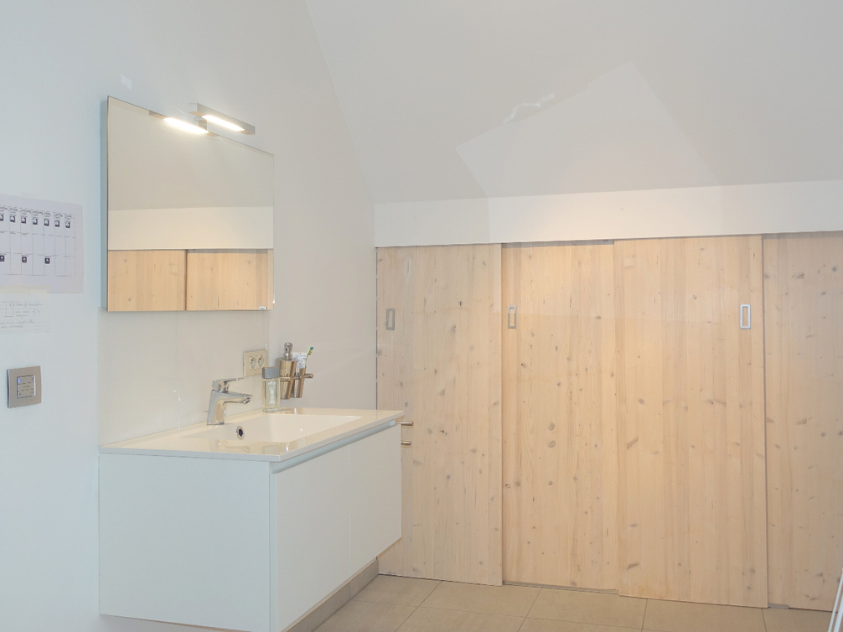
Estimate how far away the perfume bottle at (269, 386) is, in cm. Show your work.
Opposite edges: (270, 366), (272, 411)
True size ≈ 15.3 cm
Apparent size = √((272 − 270)² + (411 − 366)²) = 45 px
Focal length ≈ 750 px
Depth = focal length × true size / apparent size = 750 × 15.3 / 45 = 255.0 cm
